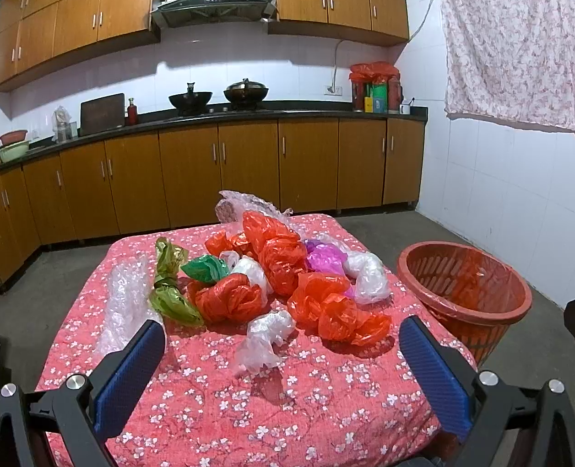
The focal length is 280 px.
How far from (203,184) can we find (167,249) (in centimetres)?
142.9

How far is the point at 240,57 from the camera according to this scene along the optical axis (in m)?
1.91

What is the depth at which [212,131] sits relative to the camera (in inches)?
63.39

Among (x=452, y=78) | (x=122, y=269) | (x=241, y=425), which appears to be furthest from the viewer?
(x=452, y=78)

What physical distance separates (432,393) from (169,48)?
246.9cm

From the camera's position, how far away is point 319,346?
28.8cm

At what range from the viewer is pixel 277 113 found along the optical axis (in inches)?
65.14

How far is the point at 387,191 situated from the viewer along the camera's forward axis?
2.03m

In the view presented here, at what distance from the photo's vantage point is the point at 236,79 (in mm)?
1975

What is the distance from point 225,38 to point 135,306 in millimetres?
2260

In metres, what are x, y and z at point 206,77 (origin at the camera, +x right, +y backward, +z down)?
(-0.628, -1.913, -1.232)

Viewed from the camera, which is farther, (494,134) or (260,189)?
(260,189)

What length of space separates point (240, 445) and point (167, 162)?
1714 mm

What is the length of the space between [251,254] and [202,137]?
1.43m

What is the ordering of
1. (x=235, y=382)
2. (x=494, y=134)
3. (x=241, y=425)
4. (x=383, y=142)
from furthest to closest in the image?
(x=383, y=142), (x=494, y=134), (x=235, y=382), (x=241, y=425)

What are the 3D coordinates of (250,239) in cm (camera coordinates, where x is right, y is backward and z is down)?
(-5.3, -39.9, 0.8)

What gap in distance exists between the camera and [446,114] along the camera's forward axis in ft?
5.32

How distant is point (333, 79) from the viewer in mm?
2133

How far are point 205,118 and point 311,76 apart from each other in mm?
1058

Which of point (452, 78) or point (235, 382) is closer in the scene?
point (235, 382)

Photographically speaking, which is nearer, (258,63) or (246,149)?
(246,149)

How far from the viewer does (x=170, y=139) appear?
5.143ft

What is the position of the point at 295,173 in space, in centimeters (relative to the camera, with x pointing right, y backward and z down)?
(5.0, -183.5, -39.5)
